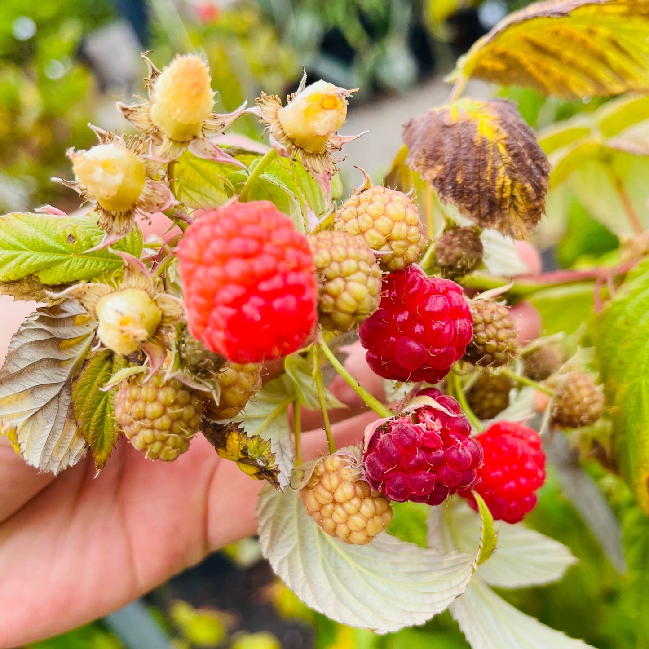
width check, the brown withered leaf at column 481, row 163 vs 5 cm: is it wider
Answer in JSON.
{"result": false}

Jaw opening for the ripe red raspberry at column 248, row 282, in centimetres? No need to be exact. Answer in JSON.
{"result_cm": 2}

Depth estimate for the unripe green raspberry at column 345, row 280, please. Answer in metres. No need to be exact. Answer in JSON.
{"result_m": 0.12}

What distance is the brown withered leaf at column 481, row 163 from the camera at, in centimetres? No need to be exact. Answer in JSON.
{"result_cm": 16}

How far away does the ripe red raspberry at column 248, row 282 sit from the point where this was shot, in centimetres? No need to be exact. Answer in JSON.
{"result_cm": 12}

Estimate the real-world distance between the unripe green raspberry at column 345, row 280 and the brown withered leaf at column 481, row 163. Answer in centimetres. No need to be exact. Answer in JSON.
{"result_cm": 5}

